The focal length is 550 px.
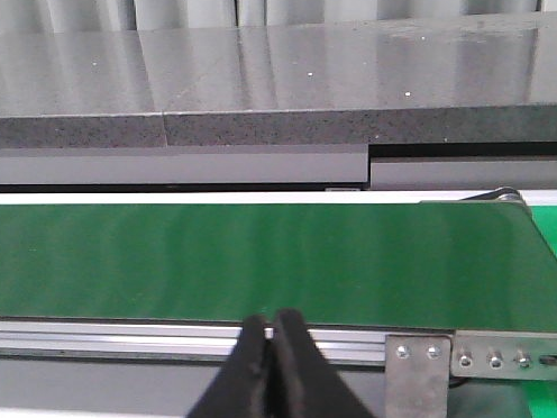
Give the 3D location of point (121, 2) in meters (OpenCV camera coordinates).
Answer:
(-0.348, -0.457, 1.223)

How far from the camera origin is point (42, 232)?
16.85 inches

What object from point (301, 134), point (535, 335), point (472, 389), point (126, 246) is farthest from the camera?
point (301, 134)

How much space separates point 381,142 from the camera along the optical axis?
578 mm

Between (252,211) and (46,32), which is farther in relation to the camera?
(46,32)

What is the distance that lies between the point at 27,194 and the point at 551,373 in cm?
59.5

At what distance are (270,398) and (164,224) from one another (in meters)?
0.349

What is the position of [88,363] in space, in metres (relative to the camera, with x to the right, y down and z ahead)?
(-0.136, 0.110, 0.396)

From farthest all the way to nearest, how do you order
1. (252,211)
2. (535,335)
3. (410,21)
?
1. (410,21)
2. (252,211)
3. (535,335)

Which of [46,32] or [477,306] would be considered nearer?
[477,306]

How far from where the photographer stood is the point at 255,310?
31.9cm

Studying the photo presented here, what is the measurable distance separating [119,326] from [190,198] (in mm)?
321

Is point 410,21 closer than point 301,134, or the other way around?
point 301,134

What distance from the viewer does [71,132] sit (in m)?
0.617

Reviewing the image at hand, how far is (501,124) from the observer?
553 millimetres

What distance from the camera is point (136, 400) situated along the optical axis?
0.361 m

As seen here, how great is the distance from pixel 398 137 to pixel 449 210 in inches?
7.14

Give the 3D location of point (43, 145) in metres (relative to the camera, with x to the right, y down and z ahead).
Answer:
(-0.269, -0.072, 0.629)

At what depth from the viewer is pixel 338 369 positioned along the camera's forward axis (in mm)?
322

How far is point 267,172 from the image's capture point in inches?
24.74

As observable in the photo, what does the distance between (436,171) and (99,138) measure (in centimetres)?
37.5

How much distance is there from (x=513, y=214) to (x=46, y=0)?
1201 mm

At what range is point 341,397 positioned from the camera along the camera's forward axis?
8.1 centimetres
